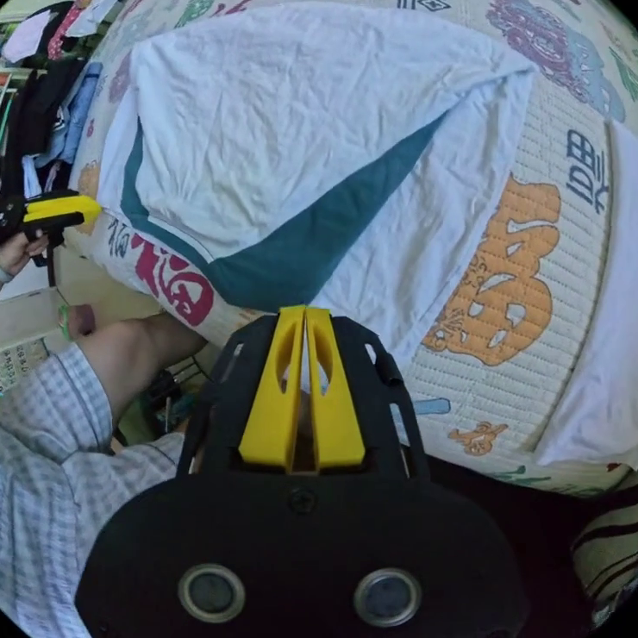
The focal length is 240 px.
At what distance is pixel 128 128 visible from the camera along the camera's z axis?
212 millimetres

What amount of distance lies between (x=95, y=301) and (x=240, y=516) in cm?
180.8

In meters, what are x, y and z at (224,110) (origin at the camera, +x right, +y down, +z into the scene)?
(-0.086, -0.195, 0.165)

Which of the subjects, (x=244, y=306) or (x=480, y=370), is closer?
(x=480, y=370)

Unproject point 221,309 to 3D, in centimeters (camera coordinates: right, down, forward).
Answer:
(-9.6, -1.0, 22.6)

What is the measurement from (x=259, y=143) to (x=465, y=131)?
160 mm

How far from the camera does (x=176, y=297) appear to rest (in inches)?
9.81

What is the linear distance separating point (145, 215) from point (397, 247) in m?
0.286

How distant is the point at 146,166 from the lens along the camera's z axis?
21.4 centimetres

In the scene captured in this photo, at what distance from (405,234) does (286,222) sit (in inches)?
3.54

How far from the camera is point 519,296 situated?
139mm

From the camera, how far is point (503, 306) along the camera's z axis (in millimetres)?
146

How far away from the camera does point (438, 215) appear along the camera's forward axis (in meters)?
0.143

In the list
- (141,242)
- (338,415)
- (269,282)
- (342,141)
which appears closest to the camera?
(338,415)

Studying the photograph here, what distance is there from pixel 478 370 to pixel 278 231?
191mm

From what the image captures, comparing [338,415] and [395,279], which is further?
[395,279]

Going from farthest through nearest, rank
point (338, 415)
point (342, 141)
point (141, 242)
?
point (141, 242), point (342, 141), point (338, 415)

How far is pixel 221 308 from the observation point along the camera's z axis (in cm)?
22.5

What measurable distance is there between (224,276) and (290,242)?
0.244 ft

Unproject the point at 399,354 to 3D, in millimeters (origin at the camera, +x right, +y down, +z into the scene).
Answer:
(61, 27, 177)

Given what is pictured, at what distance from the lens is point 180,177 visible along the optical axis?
200 millimetres

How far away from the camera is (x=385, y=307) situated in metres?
0.174
